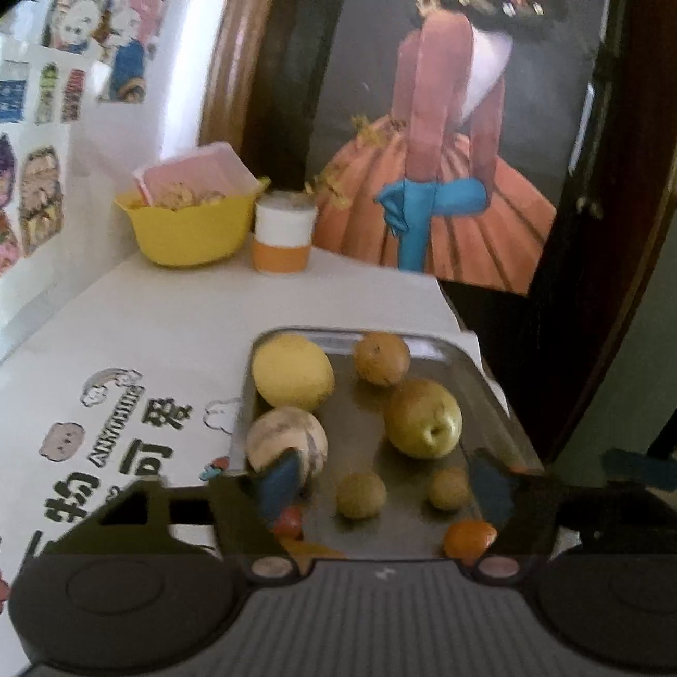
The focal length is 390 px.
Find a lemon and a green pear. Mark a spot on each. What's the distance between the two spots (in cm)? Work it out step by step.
Lemon: at (293, 373), depth: about 25.8 cm
Green pear: at (423, 418), depth: about 23.4 cm
Offset across the image: about 9.0 cm
Depth offset = 25.8 - 23.4 = 2.4 cm
Distance = sqrt(offset across the image^2 + depth offset^2) = sqrt(9.0^2 + 2.4^2) = 9.3 cm
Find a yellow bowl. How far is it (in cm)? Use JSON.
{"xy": [190, 234], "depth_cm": 41.2}
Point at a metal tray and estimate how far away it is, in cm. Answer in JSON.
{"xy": [485, 425], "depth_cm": 30.4}
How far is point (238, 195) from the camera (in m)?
0.417
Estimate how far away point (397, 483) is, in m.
0.244
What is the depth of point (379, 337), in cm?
32.2
